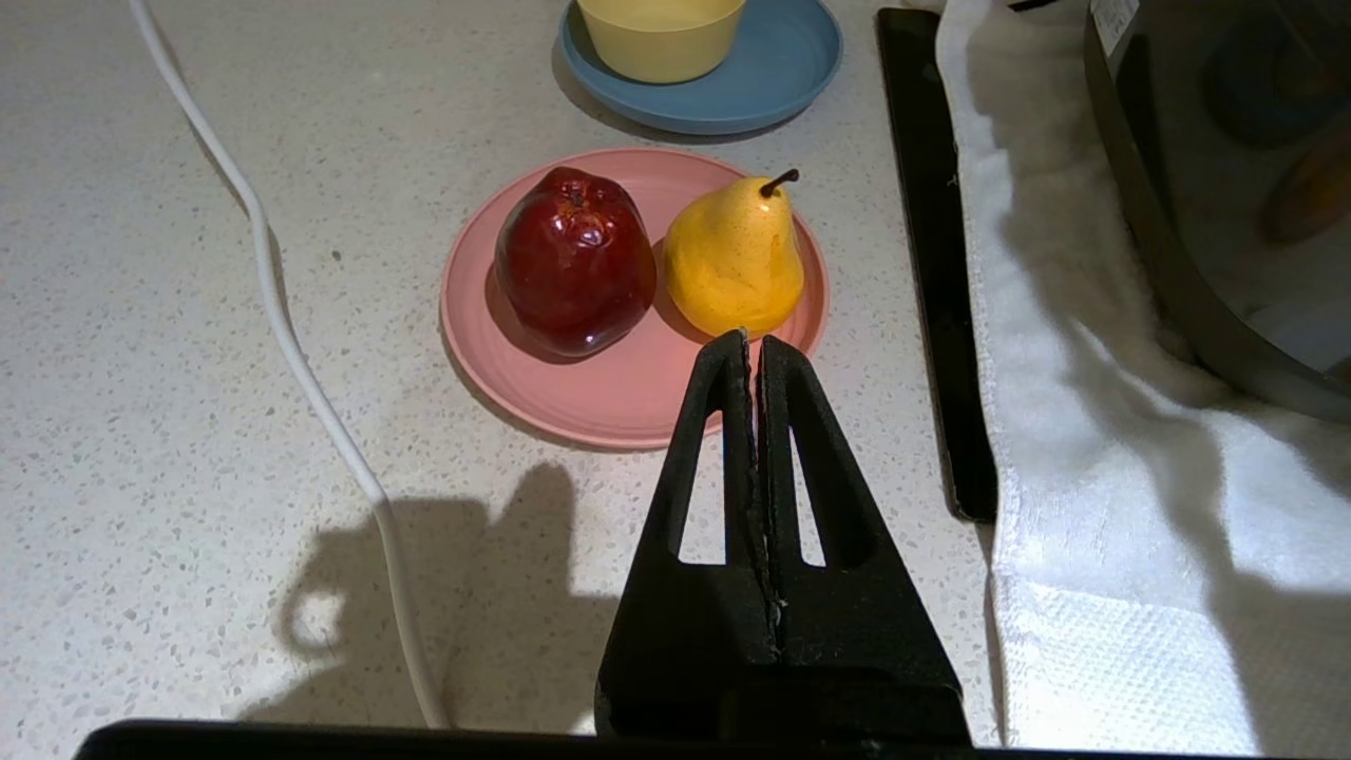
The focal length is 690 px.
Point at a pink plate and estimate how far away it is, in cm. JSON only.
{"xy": [603, 399], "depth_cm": 36.1}
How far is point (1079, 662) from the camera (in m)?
0.29
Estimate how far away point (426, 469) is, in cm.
34.7
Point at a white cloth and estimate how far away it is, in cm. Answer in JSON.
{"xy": [1169, 566], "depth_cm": 31.4}
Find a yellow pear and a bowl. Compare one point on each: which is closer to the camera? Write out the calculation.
Yellow pear: pixel (734, 262), depth ≈ 32.9 cm
Bowl: pixel (659, 38), depth ≈ 46.2 cm
Depths: 32.9 < 46.2
Closer to the camera: yellow pear
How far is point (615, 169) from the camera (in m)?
0.44
